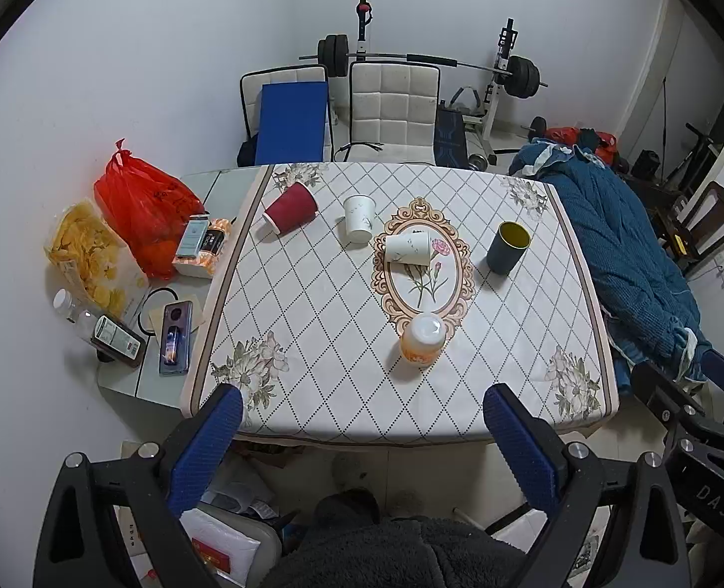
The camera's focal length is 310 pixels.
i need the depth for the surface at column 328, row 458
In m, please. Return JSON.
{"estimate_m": 1.074}

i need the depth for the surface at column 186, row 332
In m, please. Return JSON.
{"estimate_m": 0.562}

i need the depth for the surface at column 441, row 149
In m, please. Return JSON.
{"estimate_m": 1.795}

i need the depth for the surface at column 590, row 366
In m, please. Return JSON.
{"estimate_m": 0.518}

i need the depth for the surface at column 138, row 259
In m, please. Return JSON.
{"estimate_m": 0.575}

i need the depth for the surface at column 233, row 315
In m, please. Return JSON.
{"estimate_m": 0.591}

